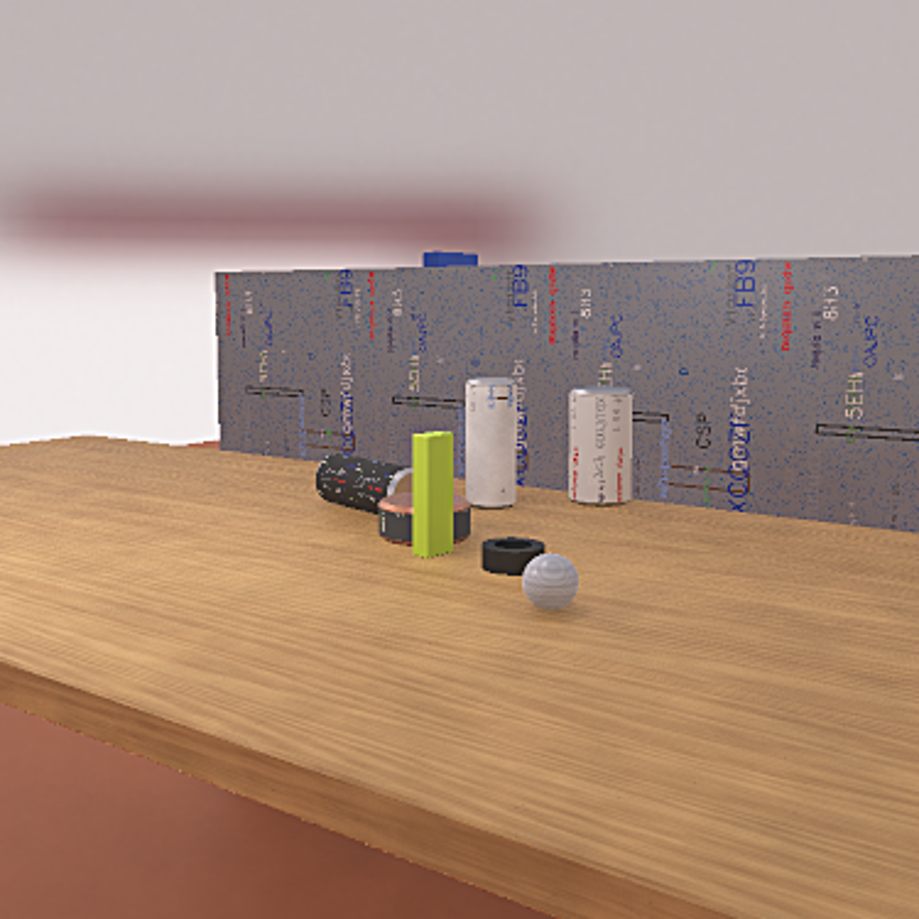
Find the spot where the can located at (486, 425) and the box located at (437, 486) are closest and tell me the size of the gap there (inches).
about 6.9 in
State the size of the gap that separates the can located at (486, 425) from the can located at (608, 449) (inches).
about 2.4 in
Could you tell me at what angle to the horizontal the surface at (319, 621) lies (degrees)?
about 0°
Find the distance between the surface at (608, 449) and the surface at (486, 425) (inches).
about 5.2 in
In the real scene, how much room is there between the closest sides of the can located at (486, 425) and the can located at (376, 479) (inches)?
about 2.5 in
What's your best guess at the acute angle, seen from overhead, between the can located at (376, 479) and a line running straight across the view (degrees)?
about 49°
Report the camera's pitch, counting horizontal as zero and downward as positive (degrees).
about 9°
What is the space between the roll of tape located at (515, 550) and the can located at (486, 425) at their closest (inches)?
about 8.0 in
